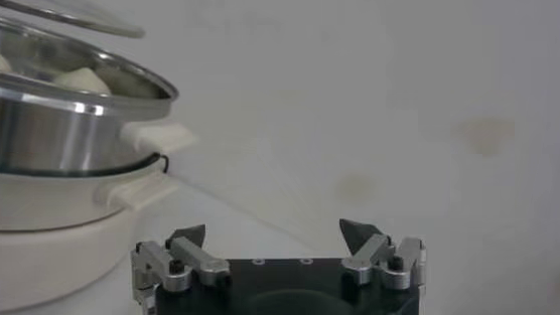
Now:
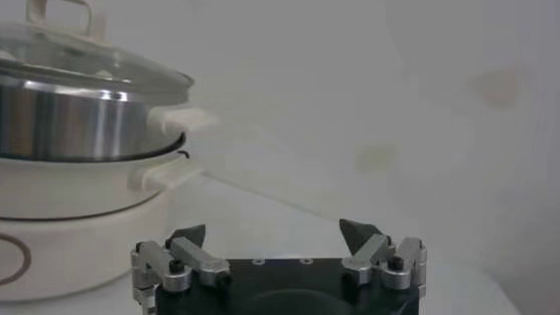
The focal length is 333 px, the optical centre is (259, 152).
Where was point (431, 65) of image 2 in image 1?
[418, 105]
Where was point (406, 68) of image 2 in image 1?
[394, 104]
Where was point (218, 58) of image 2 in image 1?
[208, 66]
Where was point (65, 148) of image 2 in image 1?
[28, 160]
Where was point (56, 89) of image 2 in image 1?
[24, 97]
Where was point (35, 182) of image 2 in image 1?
out of view
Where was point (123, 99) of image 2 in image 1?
[98, 113]
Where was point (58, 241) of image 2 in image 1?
[8, 254]
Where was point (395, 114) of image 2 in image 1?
[377, 147]
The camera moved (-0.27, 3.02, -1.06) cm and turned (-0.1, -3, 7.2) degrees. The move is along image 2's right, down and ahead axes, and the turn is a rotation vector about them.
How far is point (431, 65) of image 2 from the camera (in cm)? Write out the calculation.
In image 1: (418, 105)
Lens distortion: small
Without the rotation = (418, 105) rotated by (0.1, 3, -7.2) degrees = (433, 82)
Shift in y = 82 - 65 = 17 px
Pixels from centre = 82 - 152 = -70 px
Depth = (focal length * move down - pixels from centre * move ahead) / shift = (333 * 3.02 - (-70) * (-1.06)) / 17 = (1005.66 - 74.2) / 17 = 931.46 / 17 = 54.8 cm
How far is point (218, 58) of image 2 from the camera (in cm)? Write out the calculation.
In image 1: (208, 66)
Lens distortion: small
Without the rotation = (208, 66) rotated by (0.1, 3, -7.2) degrees = (215, 72)
Shift in y = 72 - 58 = 14 px
Pixels from centre = 72 - 152 = -80 px
Depth = (focal length * move down - pixels from centre * move ahead) / shift = (333 * 3.02 - (-80) * (-1.06)) / 14 = (1005.66 - 84.8) / 14 = 920.86 / 14 = 65.8 cm
